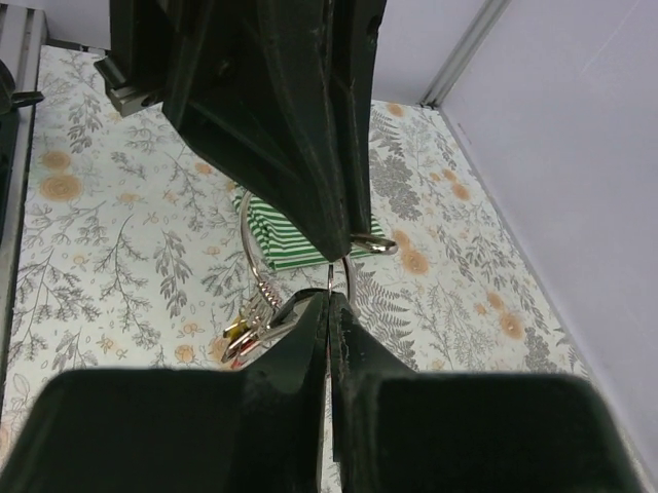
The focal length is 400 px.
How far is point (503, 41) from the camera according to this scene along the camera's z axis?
2.454ft

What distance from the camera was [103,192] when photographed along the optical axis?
45.4 centimetres

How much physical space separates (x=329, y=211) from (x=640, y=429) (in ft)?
2.18

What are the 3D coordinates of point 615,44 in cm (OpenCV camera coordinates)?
(41.0, -30.0, 57.8)

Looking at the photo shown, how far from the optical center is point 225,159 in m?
0.15

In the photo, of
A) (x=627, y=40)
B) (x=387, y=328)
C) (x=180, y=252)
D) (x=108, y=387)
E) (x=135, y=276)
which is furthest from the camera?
(x=627, y=40)

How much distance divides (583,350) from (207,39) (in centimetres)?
69.9

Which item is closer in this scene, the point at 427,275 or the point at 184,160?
the point at 184,160

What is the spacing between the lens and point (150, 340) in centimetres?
38.7

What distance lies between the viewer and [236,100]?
5.41 inches

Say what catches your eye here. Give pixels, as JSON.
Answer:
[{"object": "ring", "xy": [247, 242]}]

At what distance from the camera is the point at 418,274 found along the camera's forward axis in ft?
1.88

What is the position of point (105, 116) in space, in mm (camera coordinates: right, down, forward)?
(-293, -173, 513)

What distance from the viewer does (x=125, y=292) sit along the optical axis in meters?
0.40

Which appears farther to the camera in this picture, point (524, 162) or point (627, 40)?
point (524, 162)

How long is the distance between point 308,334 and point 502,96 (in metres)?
0.80

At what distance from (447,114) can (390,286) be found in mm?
519

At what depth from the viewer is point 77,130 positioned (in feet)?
1.59
